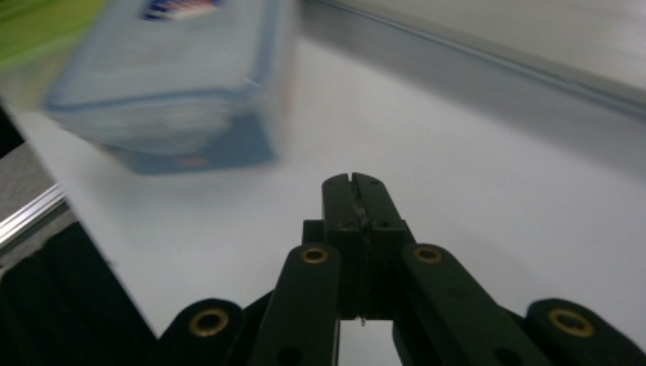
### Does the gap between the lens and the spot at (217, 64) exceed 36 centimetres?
no

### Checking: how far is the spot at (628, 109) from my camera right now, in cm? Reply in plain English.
About 19.3 centimetres from the camera.

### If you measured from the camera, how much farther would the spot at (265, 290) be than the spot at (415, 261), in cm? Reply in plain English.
My estimate is 10.4 centimetres.

